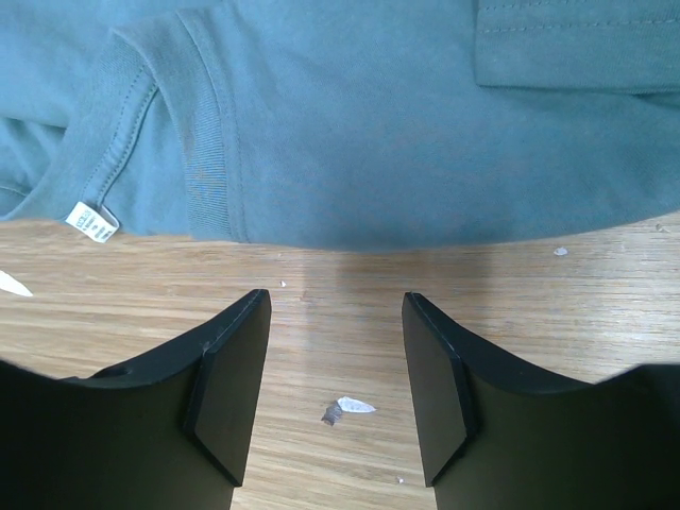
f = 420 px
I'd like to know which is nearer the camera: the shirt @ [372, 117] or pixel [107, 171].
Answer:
The shirt @ [372, 117], I think.
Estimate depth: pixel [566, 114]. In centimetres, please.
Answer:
The depth is 13.0 centimetres.
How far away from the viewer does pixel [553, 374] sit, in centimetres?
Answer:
Roughly 7.8 centimetres from the viewpoint.
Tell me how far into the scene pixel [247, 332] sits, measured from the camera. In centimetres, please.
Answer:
Somewhere near 11.5 centimetres.
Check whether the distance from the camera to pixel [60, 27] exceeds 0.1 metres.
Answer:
Yep
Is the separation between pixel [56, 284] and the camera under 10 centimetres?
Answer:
Nope
